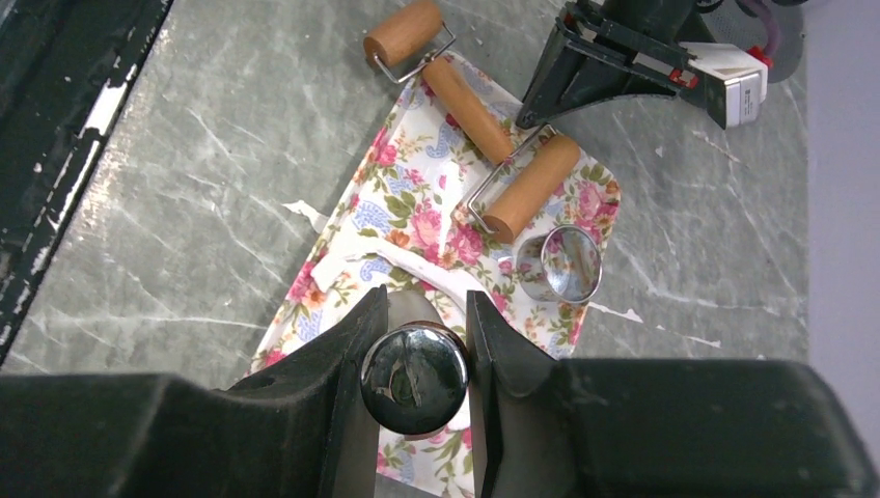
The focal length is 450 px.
[INFO] which farther the wooden rolling pin seen at (521, 201) or the chrome knob seen at (413, 370): the wooden rolling pin
[INFO] the wooden rolling pin seen at (521, 201) grasp width: 2.9 cm
[INFO] the torn white dough strip seen at (454, 282) depth from viewpoint: 32.4 cm
